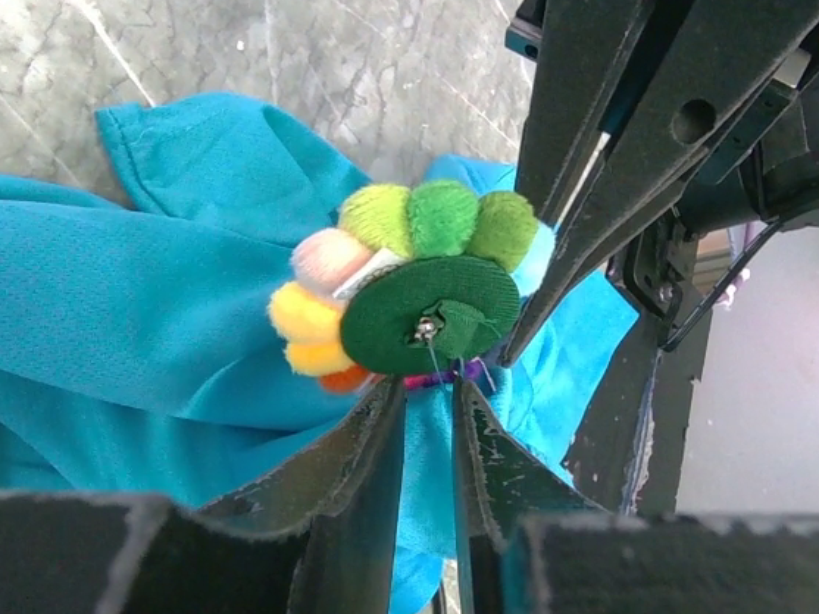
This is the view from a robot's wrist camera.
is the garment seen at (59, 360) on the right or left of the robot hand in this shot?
left
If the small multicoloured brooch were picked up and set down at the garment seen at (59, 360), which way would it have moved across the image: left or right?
left
